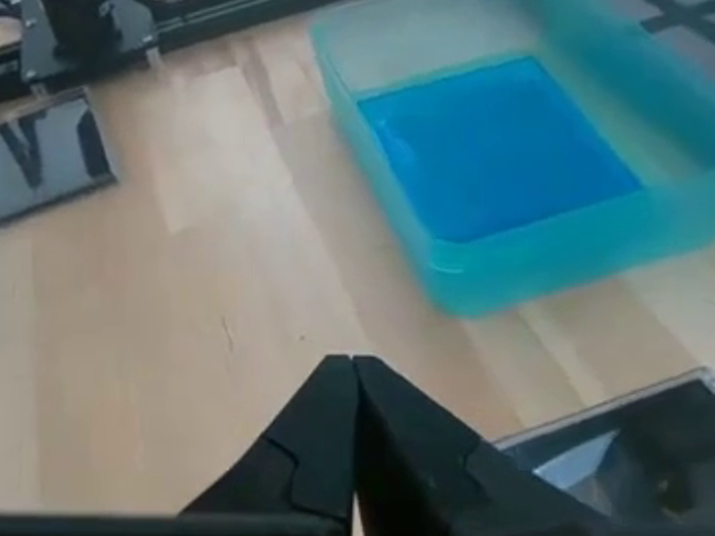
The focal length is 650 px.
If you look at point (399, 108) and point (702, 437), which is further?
point (399, 108)

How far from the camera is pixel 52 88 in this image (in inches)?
21.37

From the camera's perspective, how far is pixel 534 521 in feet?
0.19

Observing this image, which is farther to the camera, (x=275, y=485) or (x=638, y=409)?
(x=638, y=409)

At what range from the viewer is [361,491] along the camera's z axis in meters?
0.09

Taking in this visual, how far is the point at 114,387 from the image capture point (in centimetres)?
34.0

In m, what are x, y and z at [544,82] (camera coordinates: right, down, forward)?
(0.133, -0.133, 0.484)

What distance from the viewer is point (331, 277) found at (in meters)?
0.38

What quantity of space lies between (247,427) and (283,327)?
6.3 cm

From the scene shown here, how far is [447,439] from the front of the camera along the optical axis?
73 millimetres

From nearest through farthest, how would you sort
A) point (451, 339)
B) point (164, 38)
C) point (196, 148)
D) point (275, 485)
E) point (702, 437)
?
point (275, 485)
point (702, 437)
point (451, 339)
point (196, 148)
point (164, 38)

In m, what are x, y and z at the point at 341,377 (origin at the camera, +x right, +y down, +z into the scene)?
(-0.003, 0.016, 0.093)

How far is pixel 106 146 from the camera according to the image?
490 mm

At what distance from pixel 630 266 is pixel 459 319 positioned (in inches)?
3.87

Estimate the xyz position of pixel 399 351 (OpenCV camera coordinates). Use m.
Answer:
(0.021, 0.044, 0.343)

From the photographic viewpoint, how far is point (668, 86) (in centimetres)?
40.7

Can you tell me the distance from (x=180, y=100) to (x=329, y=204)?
19.1cm

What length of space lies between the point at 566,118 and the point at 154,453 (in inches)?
13.33

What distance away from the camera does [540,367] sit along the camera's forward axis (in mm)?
331

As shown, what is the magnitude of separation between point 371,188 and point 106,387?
0.21 meters

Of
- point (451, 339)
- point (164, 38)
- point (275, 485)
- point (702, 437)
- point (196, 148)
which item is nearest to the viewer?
point (275, 485)

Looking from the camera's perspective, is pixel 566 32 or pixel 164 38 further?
pixel 164 38
